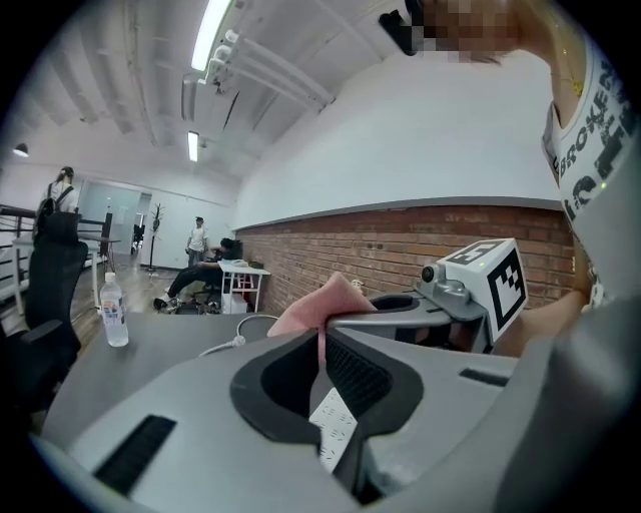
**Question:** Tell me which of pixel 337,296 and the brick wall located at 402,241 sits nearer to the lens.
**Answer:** Closer: pixel 337,296

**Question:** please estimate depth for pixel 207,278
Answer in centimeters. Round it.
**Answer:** 228 cm from the camera.

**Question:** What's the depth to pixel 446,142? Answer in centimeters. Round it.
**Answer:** It's 54 cm away.

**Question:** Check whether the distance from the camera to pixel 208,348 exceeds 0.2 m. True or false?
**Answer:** true

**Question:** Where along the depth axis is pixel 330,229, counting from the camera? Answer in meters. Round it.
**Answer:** Roughly 1.28 m from the viewpoint.

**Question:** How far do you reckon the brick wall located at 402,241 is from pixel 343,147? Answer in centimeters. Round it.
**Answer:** It's about 90 cm.

